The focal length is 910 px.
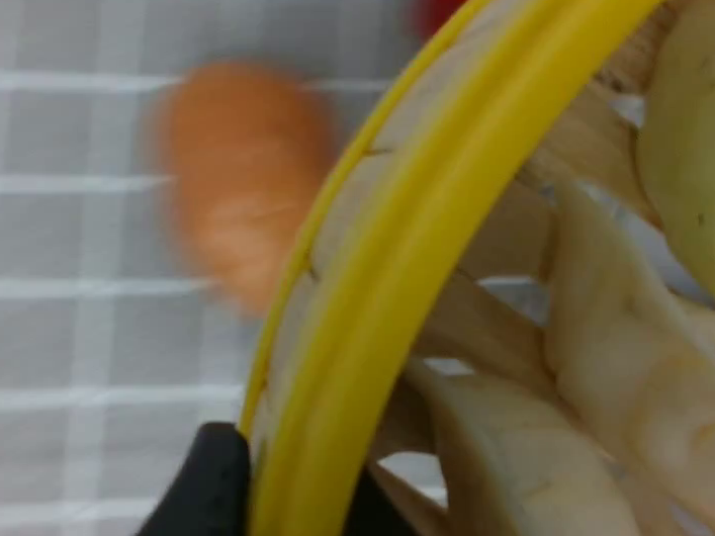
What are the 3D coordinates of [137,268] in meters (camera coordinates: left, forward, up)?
(0.081, 0.329, 0.000)

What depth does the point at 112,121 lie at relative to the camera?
0.337 meters

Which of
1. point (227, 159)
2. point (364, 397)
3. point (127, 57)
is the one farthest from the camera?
point (127, 57)

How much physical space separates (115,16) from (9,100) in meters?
0.052

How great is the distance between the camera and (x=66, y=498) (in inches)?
12.22

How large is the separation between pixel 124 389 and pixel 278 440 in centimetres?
25.7

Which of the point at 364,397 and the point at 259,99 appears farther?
the point at 259,99

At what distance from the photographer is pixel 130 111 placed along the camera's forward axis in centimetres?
33.9

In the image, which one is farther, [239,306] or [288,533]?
[239,306]

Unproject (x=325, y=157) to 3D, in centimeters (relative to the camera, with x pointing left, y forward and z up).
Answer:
(1.1, 29.7, 3.6)

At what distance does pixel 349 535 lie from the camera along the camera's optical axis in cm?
8.7

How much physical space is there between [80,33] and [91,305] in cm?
10.5

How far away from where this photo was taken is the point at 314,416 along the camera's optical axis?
7.5 centimetres

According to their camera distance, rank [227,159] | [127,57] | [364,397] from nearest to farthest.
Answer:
[364,397], [227,159], [127,57]

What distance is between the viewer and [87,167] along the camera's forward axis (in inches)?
13.08

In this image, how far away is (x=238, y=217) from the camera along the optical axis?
301 mm

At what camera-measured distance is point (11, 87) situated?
1.091ft

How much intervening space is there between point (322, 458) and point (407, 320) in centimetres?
1.4

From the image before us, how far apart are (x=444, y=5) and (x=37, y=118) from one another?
0.161m

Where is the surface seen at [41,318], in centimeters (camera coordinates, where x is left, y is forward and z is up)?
(11.4, 32.0, -1.8)

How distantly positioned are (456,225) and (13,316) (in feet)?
0.916

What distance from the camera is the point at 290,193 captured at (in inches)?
11.55

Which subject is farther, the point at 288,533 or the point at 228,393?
the point at 228,393
